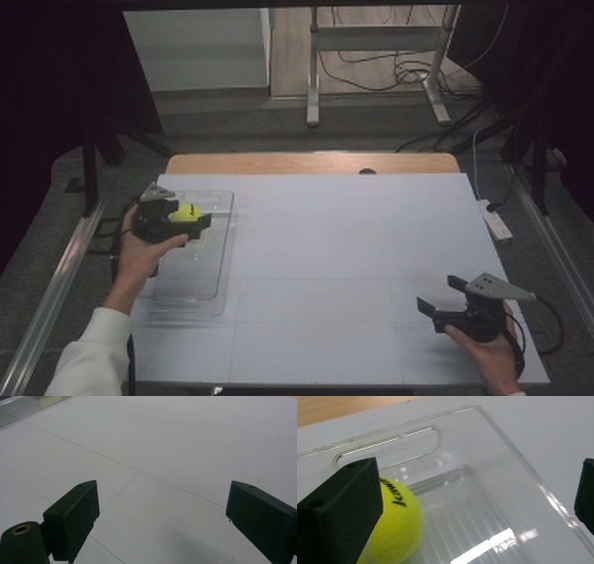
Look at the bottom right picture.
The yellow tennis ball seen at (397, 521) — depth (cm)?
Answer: 15.3 centimeters
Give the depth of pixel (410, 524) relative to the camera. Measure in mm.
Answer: 159 millimeters
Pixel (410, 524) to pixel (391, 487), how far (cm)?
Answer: 2.8 centimeters
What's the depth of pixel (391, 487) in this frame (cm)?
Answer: 16.2 centimeters
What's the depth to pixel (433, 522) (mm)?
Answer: 212 millimeters
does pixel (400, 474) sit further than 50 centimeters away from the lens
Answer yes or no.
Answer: No
